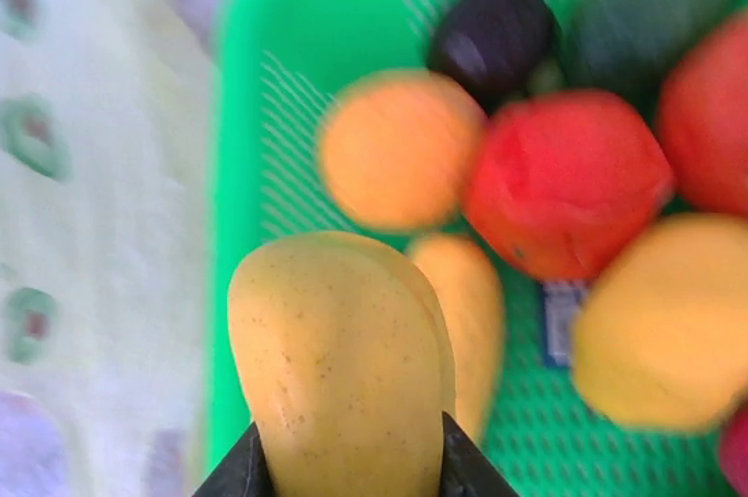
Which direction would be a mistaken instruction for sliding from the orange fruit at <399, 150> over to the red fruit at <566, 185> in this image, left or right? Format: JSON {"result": "left"}
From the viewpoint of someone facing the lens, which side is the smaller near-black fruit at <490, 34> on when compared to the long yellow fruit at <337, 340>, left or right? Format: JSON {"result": "left"}
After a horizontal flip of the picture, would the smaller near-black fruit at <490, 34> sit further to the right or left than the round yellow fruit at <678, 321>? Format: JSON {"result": "right"}
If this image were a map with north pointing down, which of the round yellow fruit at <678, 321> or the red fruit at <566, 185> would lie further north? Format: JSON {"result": "the round yellow fruit"}
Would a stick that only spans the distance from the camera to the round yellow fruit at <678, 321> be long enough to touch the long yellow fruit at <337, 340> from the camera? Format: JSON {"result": "yes"}
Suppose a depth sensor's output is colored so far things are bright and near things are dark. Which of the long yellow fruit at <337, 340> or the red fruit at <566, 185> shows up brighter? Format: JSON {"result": "the red fruit"}
